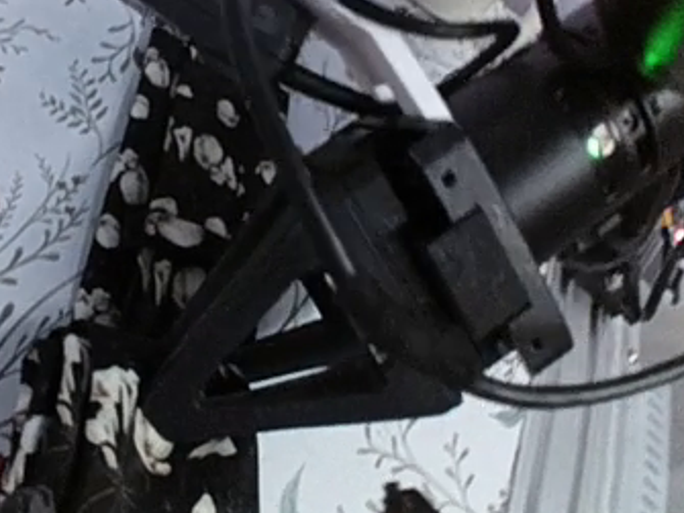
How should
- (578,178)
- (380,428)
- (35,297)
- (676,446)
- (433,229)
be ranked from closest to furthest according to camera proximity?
(433,229) → (578,178) → (35,297) → (380,428) → (676,446)

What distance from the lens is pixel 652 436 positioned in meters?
0.39

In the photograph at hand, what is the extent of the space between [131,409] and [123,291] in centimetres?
5.5

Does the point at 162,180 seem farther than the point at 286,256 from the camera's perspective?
Yes

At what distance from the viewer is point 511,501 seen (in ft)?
0.96

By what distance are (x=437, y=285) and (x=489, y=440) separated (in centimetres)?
16.8

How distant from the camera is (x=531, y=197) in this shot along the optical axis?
6.92 inches

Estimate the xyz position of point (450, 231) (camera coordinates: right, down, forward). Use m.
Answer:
(0.023, -0.005, 0.149)

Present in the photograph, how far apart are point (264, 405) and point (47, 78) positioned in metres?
0.15

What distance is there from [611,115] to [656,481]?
27.7cm

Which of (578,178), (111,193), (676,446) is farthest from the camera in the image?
(676,446)

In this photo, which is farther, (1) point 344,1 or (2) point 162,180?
(2) point 162,180

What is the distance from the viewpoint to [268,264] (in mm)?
165

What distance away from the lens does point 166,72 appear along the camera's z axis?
265 millimetres

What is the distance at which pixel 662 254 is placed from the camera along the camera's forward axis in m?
0.46

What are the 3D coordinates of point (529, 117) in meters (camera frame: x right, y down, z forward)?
(0.050, -0.035, 0.177)

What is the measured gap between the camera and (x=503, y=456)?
30.1 cm

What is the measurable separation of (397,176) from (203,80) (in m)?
0.14

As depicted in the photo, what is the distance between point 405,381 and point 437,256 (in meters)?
0.04

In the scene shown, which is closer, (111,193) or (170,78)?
(111,193)

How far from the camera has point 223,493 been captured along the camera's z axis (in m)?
0.18

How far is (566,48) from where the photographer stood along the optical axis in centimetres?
18.2

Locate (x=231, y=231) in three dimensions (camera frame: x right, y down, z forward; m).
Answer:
(-0.039, -0.009, 0.244)
